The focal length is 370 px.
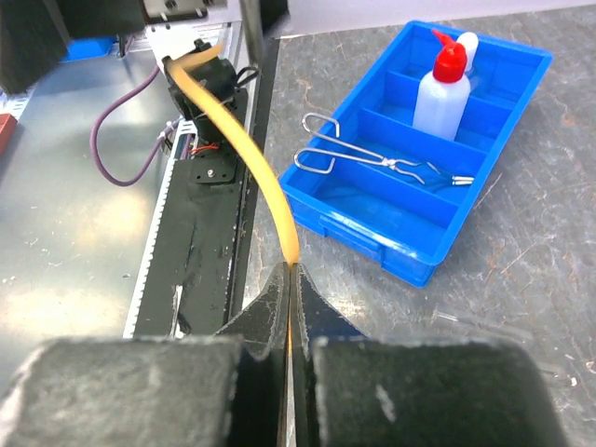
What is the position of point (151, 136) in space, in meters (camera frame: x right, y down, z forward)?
(-0.247, -0.150, 0.617)

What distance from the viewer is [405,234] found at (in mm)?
454

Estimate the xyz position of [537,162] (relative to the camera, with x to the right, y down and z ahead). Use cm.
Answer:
(32.3, -8.3, 48.2)

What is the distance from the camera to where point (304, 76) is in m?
0.635

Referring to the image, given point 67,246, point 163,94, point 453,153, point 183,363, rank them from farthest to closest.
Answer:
point 163,94
point 67,246
point 453,153
point 183,363

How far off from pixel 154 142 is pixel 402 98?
0.406 metres

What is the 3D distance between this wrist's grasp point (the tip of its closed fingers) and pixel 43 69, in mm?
136

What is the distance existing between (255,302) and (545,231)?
1.494ft

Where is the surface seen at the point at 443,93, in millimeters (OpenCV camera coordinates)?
(171, -152, 420)

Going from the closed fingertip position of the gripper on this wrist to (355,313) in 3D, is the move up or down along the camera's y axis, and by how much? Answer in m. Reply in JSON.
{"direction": "down", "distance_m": 0.082}

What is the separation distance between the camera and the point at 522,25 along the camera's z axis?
61.6cm

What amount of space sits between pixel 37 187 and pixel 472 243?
0.668m

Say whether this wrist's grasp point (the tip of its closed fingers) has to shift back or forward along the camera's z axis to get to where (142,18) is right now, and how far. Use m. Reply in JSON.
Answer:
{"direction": "forward", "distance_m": 0.043}

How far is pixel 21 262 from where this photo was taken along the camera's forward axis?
20.72 inches

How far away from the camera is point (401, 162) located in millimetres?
464

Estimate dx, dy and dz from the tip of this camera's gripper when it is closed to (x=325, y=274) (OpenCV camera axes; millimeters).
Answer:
(38, 41, 302)

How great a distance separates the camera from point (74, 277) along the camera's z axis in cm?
50.0

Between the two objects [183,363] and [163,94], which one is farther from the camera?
[163,94]

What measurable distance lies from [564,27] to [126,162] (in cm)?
75.9

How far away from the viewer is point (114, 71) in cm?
72.7

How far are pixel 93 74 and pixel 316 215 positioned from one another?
0.608 m

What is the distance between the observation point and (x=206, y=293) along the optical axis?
46.0 centimetres

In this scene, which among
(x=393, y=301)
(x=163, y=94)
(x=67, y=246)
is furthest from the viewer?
(x=163, y=94)

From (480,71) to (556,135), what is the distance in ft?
0.455

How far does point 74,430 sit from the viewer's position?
2.9 cm

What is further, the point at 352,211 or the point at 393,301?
the point at 352,211

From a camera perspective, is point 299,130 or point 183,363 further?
point 299,130
